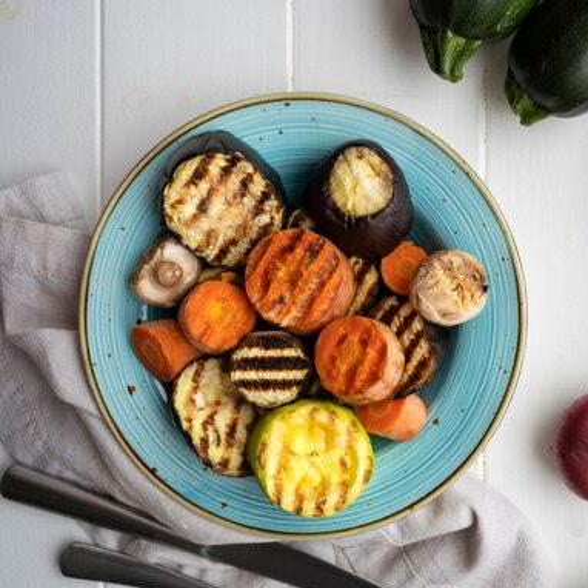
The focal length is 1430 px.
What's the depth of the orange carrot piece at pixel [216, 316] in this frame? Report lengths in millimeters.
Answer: The depth is 688 millimeters.
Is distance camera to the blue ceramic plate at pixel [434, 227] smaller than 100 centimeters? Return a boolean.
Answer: true
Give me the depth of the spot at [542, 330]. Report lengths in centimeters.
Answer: Its depth is about 77.6 centimeters.
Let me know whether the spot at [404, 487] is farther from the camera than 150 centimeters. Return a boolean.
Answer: false
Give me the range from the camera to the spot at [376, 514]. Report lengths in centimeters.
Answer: That's 71.9 centimeters.
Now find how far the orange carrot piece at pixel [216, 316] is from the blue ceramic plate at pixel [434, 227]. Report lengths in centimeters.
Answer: Close to 11.8 centimeters.
